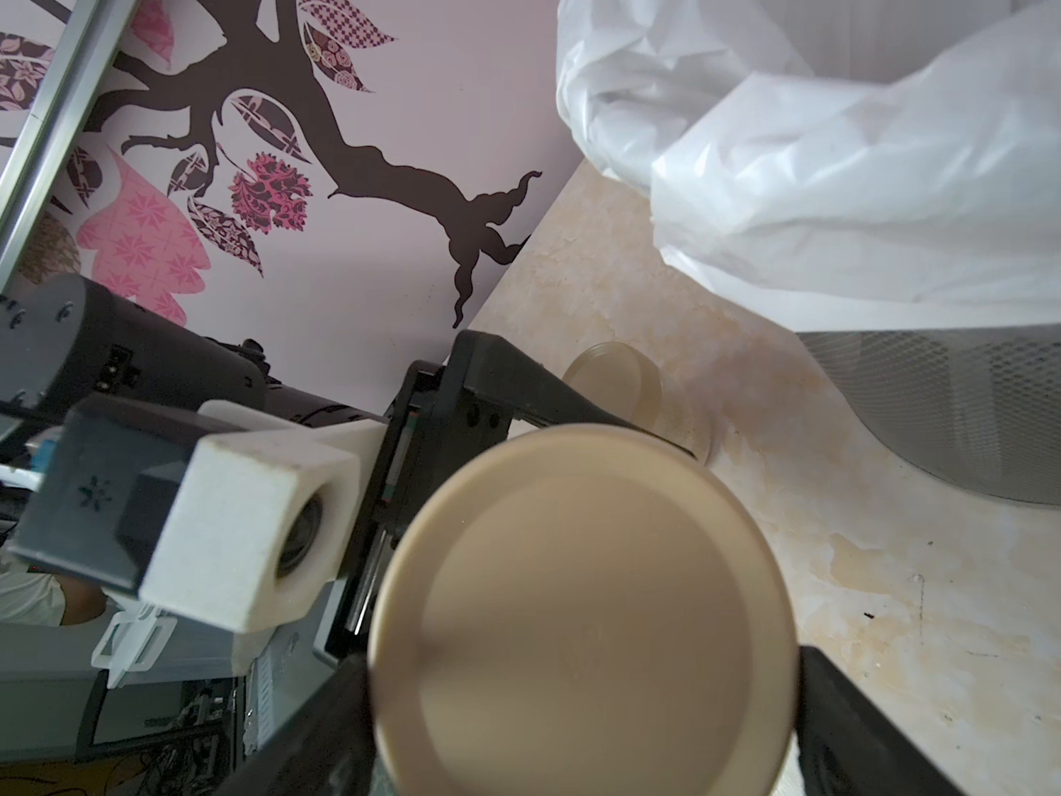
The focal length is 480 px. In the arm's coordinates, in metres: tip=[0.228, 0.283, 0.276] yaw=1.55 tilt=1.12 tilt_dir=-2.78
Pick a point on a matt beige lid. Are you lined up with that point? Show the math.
Matt beige lid: at (582, 653)
Going straight down, the gripper lands at: (589, 680)
Error right in the image ≈ 0.005 m
Error up in the image ≈ 0.004 m
Image right, in the arm's axes = (cos(yaw), sin(yaw)) = (cos(1.55), sin(1.55)) = (0.021, 1.000)
Image up, in the arm's axes = (-sin(yaw), cos(yaw)) = (-1.000, 0.021)
Move = error right × image right + error up × image up = 0.005 × (0.021, 1.000) + 0.004 × (-1.000, 0.021) = (-0.004, 0.005) m
New position = tip + move = (0.228, 0.283) + (-0.004, 0.005) = (0.224, 0.288) m
Length of the move = √((-0.004)² + 0.005²) = 0.006 m
Lined up (within 0.02 m)? 0.006 < 0.02, so yes
